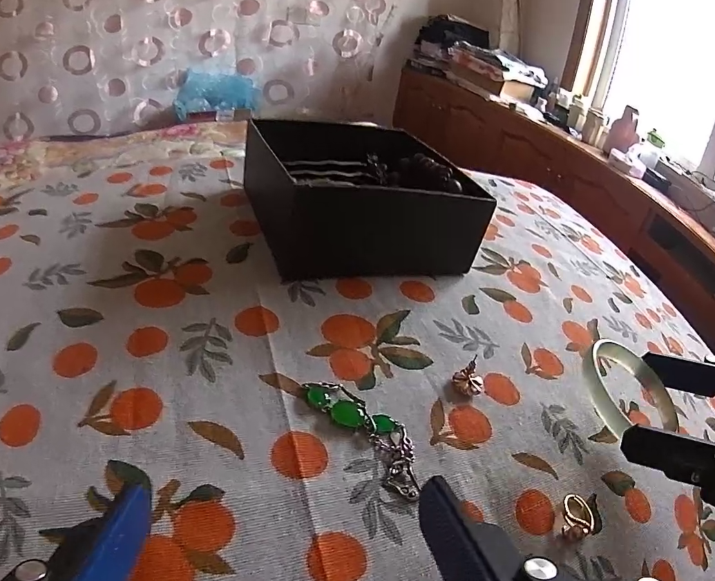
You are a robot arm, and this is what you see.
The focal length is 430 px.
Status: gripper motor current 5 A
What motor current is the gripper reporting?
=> The gripper is reporting a motor current of 5 A.
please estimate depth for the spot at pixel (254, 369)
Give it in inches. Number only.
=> 7
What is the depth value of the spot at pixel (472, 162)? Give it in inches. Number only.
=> 72
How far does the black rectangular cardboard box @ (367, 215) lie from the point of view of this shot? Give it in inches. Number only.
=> 9
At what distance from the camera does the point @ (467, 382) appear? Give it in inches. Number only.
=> 8
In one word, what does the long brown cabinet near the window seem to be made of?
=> Wood
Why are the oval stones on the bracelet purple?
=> The oval stones on the bracelet are actually green, not purple.
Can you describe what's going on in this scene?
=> Several pieces of jewelry are spread out on a cloth printed with orange fruit and leaves, near an open dark box. Gripper jaws reach in from the edges, and one pair on the right is by a pale bangle. Behind them are a patterned wall hanging and a long wooden cabinet cluttered with items beside a bright window.
